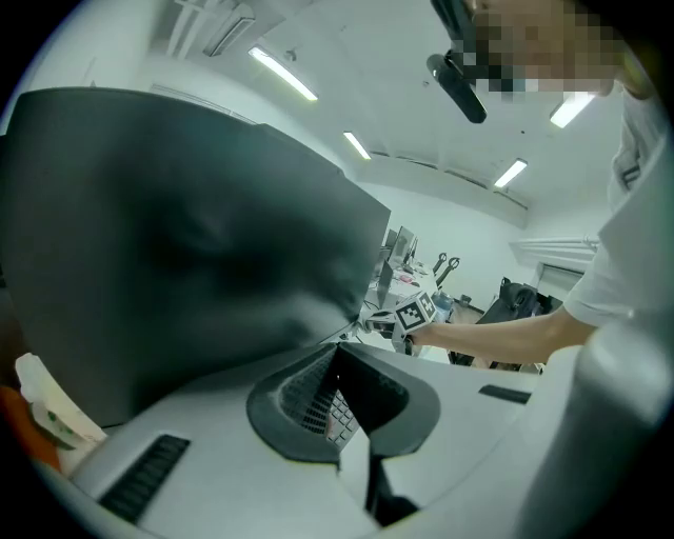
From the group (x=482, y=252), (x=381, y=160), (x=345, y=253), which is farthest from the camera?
(x=381, y=160)

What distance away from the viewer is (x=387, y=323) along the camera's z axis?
0.372 metres

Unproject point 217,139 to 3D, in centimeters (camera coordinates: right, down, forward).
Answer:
(-8.4, -9.1, 7.9)

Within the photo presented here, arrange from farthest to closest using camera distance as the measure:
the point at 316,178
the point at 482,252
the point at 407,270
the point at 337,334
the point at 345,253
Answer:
the point at 482,252, the point at 407,270, the point at 337,334, the point at 345,253, the point at 316,178

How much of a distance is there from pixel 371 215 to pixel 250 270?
0.230 m

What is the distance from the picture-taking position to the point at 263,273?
15.4 centimetres

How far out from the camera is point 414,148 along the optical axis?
11.157 ft

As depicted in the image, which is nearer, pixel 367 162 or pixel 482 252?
pixel 482 252

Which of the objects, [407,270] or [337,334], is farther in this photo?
[407,270]

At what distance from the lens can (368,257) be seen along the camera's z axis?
1.099 ft

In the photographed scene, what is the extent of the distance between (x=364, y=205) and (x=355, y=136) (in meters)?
3.485

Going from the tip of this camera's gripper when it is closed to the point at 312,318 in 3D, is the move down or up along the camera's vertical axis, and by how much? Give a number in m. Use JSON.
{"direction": "down", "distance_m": 0.030}

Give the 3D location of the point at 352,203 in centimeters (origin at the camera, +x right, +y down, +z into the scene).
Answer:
(2.4, -9.4, 22.8)

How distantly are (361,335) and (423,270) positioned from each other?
7.498 ft

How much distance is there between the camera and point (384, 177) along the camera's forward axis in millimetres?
4276

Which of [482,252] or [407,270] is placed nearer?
[407,270]

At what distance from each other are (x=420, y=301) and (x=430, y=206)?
4.596m

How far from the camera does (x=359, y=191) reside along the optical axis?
9.08 inches

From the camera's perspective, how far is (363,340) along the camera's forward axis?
0.553 metres

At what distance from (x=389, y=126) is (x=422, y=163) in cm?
153.6

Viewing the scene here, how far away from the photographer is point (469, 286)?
3.562m

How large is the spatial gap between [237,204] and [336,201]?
124 millimetres

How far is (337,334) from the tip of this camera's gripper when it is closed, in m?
0.268

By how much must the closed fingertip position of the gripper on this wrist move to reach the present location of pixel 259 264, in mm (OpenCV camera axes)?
(-82, -55, 37)

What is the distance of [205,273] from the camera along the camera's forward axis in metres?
0.108

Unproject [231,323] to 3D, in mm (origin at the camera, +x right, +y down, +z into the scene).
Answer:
(-106, 58, 140)

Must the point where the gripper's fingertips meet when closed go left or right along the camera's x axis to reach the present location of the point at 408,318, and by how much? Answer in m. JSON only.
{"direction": "right", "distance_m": 0.153}
